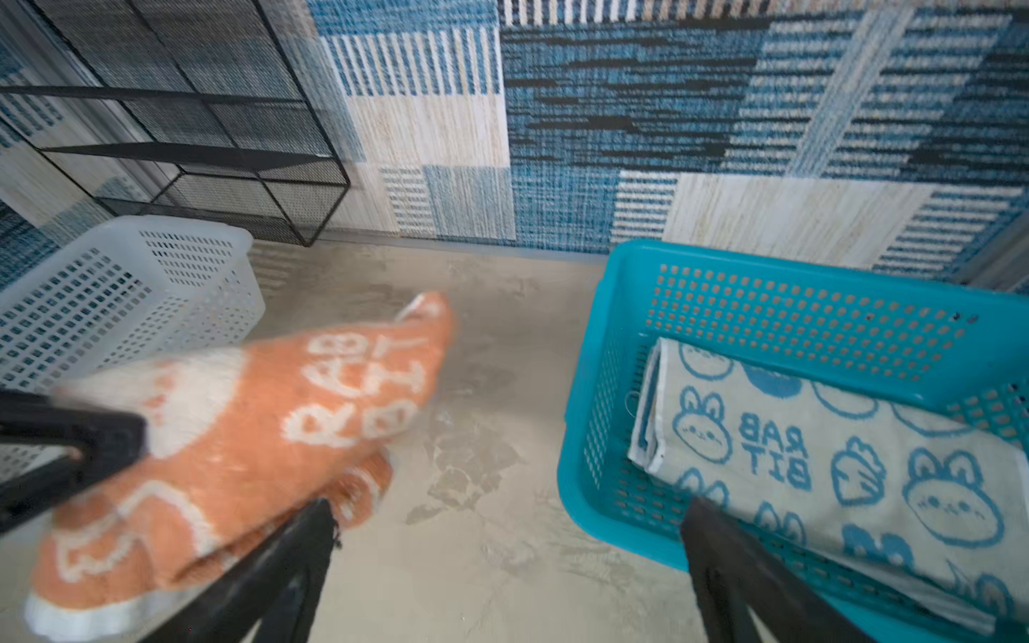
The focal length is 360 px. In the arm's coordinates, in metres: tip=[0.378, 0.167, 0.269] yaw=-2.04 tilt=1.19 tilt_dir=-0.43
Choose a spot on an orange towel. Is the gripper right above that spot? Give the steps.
Orange towel: pixel (251, 445)
Where the gripper would land: (538, 612)
Gap right in the image ≈ -0.103 m
Gap up in the image ≈ 0.034 m
Image right, in the arm's axes = (cos(yaw), sin(yaw)) = (cos(-2.04), sin(-2.04)) = (-0.452, -0.892)
Image up, in the arm's axes = (-sin(yaw), cos(yaw)) = (0.892, -0.452)
Move = gap right · image right + gap up · image up = -0.103 · (-0.452, -0.892) + 0.034 · (0.892, -0.452) = (0.077, 0.077) m
Target = tip + move = (0.378, 0.167) + (0.077, 0.077) = (0.455, 0.244) m
Length of the move = √(0.077² + 0.077²) = 0.109 m
Lined up (within 0.02 m)? 0.109 ≥ 0.02, so no
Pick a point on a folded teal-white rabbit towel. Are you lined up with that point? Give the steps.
Folded teal-white rabbit towel: pixel (835, 456)
Where the gripper would land: (538, 612)
Gap right in the image ≈ 0.254 m
Gap up in the image ≈ 0.089 m
Image right, in the arm's axes = (cos(yaw), sin(yaw)) = (cos(-2.04), sin(-2.04)) = (-0.452, -0.892)
Image up, in the arm's axes = (-sin(yaw), cos(yaw)) = (0.892, -0.452)
Move = gap right · image right + gap up · image up = 0.254 · (-0.452, -0.892) + 0.089 · (0.892, -0.452) = (-0.035, -0.267) m
Target = tip + move = (0.378, 0.167) + (-0.035, -0.267) = (0.343, -0.100) m
Length of the move = √((-0.035)² + (-0.267)²) = 0.269 m
Lined up (within 0.02 m)? 0.269 ≥ 0.02, so no
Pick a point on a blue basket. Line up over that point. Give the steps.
Blue basket: pixel (780, 267)
Where the gripper would land: (538, 612)
Gap right in the image ≈ 0.241 m
Gap up in the image ≈ 0.223 m
Image right, in the arm's axes = (cos(yaw), sin(yaw)) = (cos(-2.04), sin(-2.04)) = (-0.452, -0.892)
Image up, in the arm's axes = (-sin(yaw), cos(yaw)) = (0.892, -0.452)
Move = gap right · image right + gap up · image up = 0.241 · (-0.452, -0.892) + 0.223 · (0.892, -0.452) = (0.090, -0.316) m
Target = tip + move = (0.378, 0.167) + (0.090, -0.316) = (0.468, -0.149) m
Length of the move = √(0.090² + (-0.316)²) = 0.329 m
Already lined up (within 0.02 m)? 0.329 ≥ 0.02, so no
